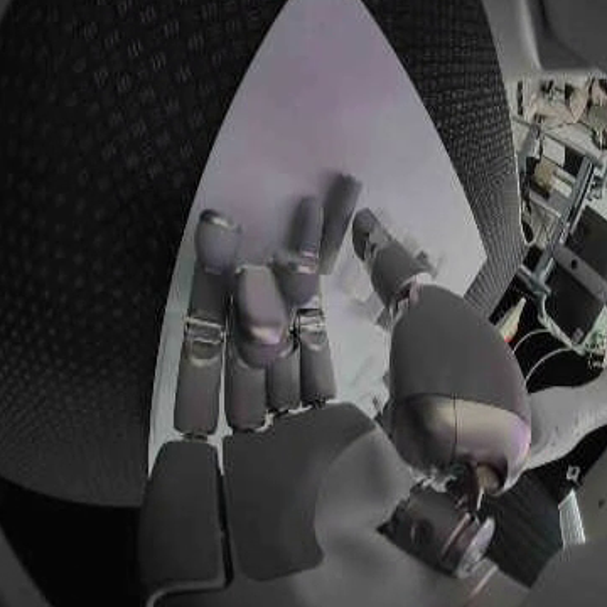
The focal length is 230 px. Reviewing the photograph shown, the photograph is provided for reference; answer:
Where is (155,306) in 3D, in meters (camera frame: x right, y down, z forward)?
(-0.090, 0.003, 0.124)

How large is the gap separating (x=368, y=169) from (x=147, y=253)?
0.438 feet

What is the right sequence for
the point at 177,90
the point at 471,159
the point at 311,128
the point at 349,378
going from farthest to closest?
the point at 349,378, the point at 471,159, the point at 311,128, the point at 177,90

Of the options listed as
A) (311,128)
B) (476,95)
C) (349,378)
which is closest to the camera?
(311,128)

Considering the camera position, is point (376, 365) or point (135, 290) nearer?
point (135, 290)

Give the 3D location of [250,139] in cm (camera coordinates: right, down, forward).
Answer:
(-2.6, -5.9, 9.2)

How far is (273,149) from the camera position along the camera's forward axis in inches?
3.89

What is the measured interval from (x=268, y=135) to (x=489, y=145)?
231mm

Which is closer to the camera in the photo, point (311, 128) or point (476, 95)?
point (311, 128)

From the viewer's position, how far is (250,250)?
0.123m

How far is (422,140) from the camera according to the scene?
127mm

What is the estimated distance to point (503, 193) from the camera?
22.0 cm

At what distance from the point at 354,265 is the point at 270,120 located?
0.096 m

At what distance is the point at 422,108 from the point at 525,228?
20.84 inches

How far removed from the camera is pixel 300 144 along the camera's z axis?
10.2cm

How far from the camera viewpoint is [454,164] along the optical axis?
0.153 m

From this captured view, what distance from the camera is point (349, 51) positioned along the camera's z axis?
0.270 feet

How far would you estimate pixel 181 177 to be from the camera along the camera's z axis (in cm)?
9.5

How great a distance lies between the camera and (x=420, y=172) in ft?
0.462

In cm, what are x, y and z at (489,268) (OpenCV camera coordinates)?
(34.9, -4.5, 32.9)

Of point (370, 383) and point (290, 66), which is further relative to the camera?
point (370, 383)

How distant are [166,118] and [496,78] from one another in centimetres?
26.6

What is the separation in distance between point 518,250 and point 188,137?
26.07 inches
